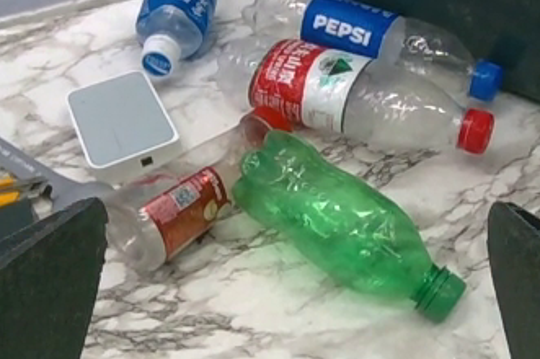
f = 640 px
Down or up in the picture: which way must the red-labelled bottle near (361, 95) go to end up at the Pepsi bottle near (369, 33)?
up
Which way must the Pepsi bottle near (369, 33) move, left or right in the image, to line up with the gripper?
left
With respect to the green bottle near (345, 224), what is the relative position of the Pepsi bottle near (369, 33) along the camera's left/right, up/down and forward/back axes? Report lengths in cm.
2.4 right, 13.7 up, 13.6 forward
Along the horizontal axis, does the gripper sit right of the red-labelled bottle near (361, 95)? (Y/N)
N
